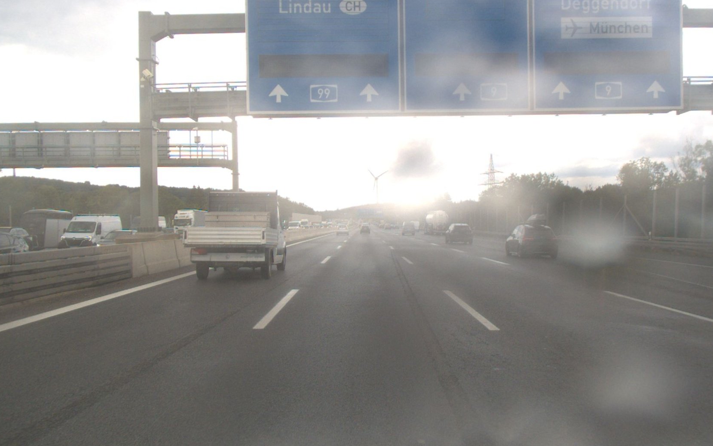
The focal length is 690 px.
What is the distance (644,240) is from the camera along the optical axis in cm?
4539

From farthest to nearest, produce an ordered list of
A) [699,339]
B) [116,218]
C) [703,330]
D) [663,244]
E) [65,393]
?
1. [116,218]
2. [663,244]
3. [703,330]
4. [699,339]
5. [65,393]

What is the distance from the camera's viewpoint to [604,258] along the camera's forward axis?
33.2 metres

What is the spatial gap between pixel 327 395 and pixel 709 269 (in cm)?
2182

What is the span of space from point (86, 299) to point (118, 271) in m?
3.45

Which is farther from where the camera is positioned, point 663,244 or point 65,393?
point 663,244

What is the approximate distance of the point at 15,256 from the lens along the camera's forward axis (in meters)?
13.3

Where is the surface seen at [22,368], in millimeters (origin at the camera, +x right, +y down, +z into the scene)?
(-3599, 1492, 7622)

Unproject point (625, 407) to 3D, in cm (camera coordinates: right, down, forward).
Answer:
(229, 149, 583)

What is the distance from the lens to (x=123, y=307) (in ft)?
42.9

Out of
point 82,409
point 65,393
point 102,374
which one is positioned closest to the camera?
point 82,409

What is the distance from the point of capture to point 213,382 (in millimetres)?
6819

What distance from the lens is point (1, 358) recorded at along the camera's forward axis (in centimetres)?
805

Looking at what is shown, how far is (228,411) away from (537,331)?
5.79m

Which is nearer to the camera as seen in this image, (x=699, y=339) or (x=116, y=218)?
(x=699, y=339)

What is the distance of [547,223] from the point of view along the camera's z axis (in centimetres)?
3279

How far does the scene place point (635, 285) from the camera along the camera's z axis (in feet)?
58.3

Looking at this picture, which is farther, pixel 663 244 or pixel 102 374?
pixel 663 244

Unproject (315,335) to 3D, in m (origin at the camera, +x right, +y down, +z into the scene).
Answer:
(-0.57, 1.50, 9.76)

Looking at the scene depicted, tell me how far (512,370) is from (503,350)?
131cm

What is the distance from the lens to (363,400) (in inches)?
240

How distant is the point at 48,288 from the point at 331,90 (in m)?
15.2

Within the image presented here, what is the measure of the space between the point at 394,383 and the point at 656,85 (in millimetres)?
22083
